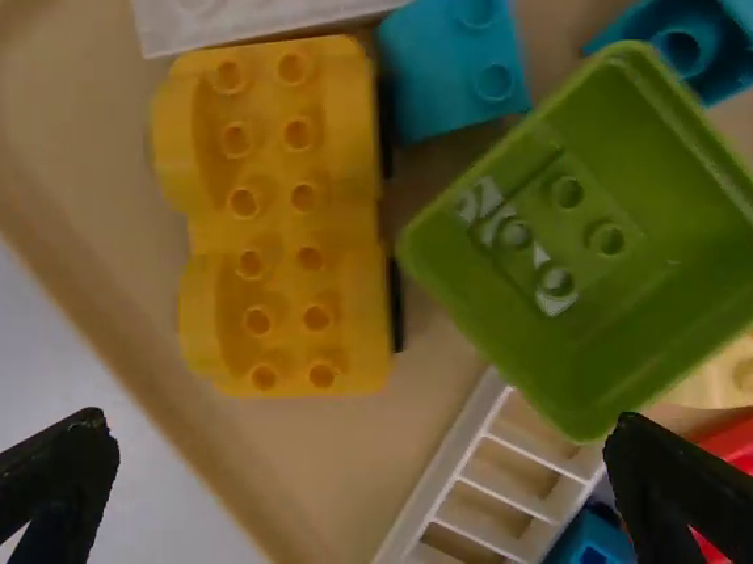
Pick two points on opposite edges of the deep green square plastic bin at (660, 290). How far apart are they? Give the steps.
True size ≈ 6.6 cm
Edges: (488, 356), (723, 144)
Size in pixels = √((723 - 488)² + (356 - 144)²) = 316 px
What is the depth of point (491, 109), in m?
0.122
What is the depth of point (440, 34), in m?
0.121
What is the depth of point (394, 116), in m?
0.142
